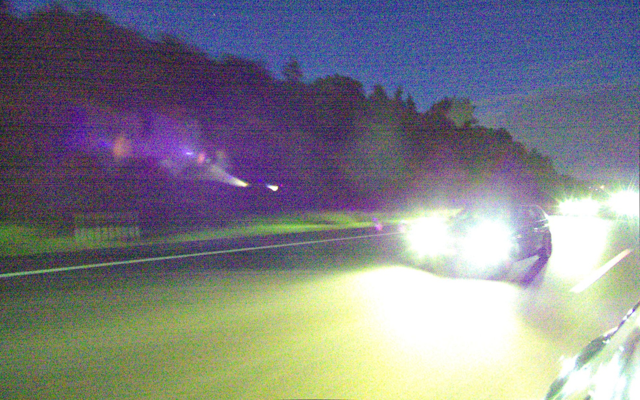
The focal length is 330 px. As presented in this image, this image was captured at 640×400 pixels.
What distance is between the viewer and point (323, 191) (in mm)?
22731

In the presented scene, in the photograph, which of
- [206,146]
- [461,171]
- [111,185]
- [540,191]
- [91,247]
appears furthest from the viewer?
[540,191]

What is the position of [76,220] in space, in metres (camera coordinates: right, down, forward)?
(-9.11, 0.90, 12.58)

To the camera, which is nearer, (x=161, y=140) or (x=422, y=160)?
(x=161, y=140)

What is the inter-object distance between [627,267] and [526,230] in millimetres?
2321

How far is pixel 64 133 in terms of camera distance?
1566 cm

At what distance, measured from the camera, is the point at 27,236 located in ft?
34.8

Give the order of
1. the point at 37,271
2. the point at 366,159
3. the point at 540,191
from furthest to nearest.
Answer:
the point at 540,191, the point at 366,159, the point at 37,271

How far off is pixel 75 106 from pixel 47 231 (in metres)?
8.00

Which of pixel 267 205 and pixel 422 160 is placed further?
pixel 422 160

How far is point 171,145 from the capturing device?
715 inches

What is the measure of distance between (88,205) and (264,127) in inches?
510

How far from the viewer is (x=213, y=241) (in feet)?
36.9

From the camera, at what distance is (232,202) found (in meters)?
17.3

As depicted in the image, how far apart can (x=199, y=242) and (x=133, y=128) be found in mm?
9346

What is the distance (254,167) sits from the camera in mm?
21300

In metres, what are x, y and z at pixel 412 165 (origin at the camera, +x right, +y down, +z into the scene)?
(9.82, -2.96, 33.62)

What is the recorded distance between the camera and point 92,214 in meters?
13.3

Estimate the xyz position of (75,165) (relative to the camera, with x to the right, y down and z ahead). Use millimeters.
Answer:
(-10335, -1270, 14263)

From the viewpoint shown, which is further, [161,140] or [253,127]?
[253,127]

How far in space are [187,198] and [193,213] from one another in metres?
1.10

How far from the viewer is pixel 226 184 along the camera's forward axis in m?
18.8

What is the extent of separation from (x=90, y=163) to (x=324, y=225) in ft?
35.5
